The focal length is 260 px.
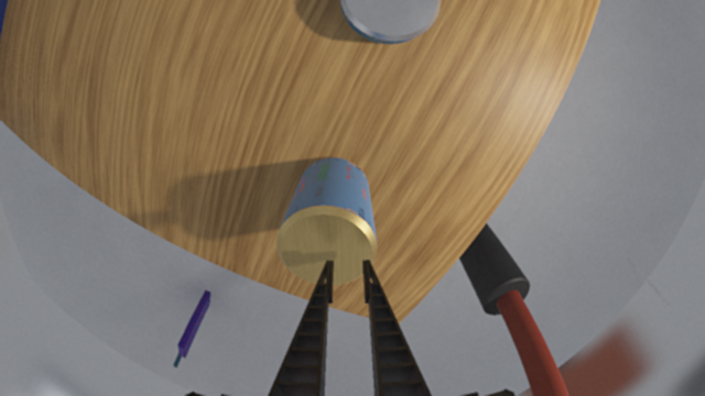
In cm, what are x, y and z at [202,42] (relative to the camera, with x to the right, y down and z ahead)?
(-15.4, -16.0, 20.3)

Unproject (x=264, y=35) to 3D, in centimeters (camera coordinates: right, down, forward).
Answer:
(-8.4, -15.5, 20.6)

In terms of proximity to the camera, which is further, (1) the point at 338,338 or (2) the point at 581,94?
(1) the point at 338,338

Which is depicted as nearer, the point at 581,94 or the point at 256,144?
the point at 256,144

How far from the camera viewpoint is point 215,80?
8.79 inches

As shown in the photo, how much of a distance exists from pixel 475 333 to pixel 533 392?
1968 millimetres

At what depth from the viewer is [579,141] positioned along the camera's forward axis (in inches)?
40.95

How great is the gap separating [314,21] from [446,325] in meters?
1.98

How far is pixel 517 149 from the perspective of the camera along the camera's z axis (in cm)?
25.8

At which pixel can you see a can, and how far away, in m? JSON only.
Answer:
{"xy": [328, 222], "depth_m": 0.170}

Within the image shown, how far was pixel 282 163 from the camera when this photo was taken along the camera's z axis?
26.7cm

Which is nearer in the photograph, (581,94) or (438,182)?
(438,182)

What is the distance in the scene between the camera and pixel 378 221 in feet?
0.98

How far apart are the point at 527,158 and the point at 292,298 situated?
153.3 cm

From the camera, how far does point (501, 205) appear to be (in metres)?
1.22

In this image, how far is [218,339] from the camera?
1806 mm

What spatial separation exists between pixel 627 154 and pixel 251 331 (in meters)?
3.04

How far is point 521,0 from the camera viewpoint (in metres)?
0.18
